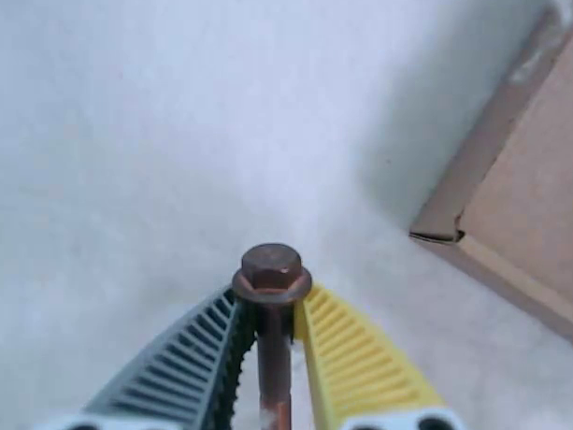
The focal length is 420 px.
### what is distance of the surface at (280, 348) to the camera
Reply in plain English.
It's roughly 12.0 cm from the lens.

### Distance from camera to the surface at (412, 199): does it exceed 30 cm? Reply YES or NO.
NO

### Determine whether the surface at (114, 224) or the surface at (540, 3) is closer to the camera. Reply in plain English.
The surface at (114, 224).

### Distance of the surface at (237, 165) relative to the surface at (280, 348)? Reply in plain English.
Looks like 7.5 cm.

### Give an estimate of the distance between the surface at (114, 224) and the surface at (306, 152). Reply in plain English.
Looks like 7.8 cm.

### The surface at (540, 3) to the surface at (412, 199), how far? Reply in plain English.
I'd say 10.6 cm.

